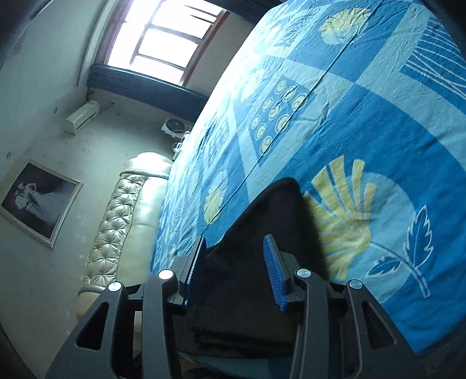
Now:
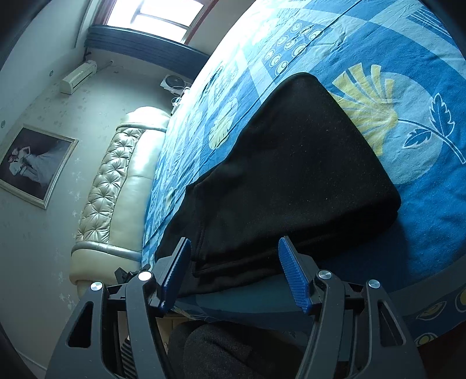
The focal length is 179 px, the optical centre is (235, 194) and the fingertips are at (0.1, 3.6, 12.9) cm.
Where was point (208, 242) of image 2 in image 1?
[204, 319]
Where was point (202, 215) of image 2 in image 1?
[197, 293]
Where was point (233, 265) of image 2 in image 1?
[221, 343]
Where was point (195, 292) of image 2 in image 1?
[197, 353]
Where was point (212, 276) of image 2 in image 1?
[208, 345]
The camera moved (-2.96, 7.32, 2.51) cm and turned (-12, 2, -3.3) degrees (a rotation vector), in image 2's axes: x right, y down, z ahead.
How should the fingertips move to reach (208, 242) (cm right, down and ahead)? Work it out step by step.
In image 1: (204, 319)
Lens distortion: too large to triangulate
Depth by eye ≈ 22.1 cm
Right of the camera ≈ -3.5 cm
Down from the camera ≈ 6.2 cm
Offset = (right, down, depth) − fingertips = (-3.5, 6.2, 22.1) − (0.1, 3.6, 12.9) = (-3.6, 2.6, 9.2) cm
Between the fingers? no
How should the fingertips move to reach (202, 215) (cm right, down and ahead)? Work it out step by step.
In image 1: (197, 293)
Lens distortion: too large to triangulate
Depth by eye ≈ 26.0 cm
Right of the camera = (x − centre x) × depth / focal length = (202 − 235) × 26.0 / 179 = -4.8 cm
Down from the camera = (y − centre y) × depth / focal length = (215 − 194) × 26.0 / 179 = 3.1 cm
Offset = (right, down, depth) − fingertips = (-4.8, 3.1, 26.0) − (0.1, 3.6, 12.9) = (-4.9, -0.5, 13.1) cm
Between the fingers? no
